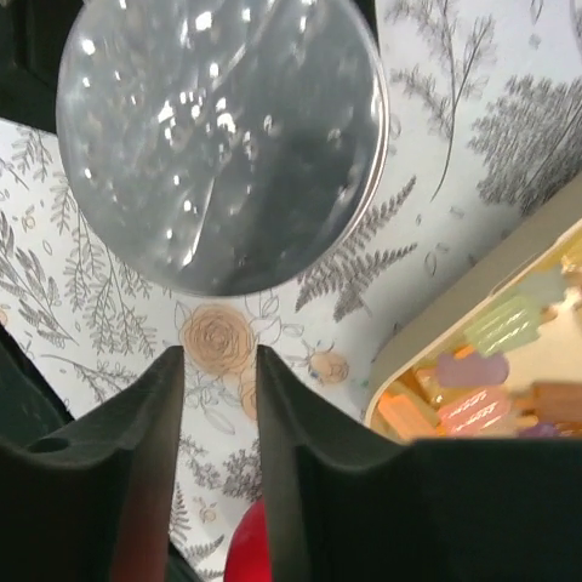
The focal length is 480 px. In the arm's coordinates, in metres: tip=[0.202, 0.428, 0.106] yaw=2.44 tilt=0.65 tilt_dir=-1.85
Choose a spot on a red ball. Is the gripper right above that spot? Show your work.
Red ball: pixel (249, 564)
Going straight down, the gripper lands at: (276, 287)
Gap right in the picture ≈ 0.002 m
Gap up in the picture ≈ -0.115 m
Picture right, in the arm's axes = (cos(yaw), sin(yaw)) = (cos(2.44), sin(2.44)) = (-0.764, 0.645)
Picture up, in the arm's axes = (-sin(yaw), cos(yaw)) = (-0.645, -0.764)
Move = gap right × picture right + gap up × picture up = 0.002 × (-0.764, 0.645) + (-0.115) × (-0.645, -0.764) = (0.073, 0.089) m
Target = tip + move = (0.202, 0.428) + (0.073, 0.089) = (0.275, 0.517) m
Length of the move = √(0.073² + 0.089²) = 0.115 m
Lined up (within 0.02 m)? 0.115 ≥ 0.02, so no
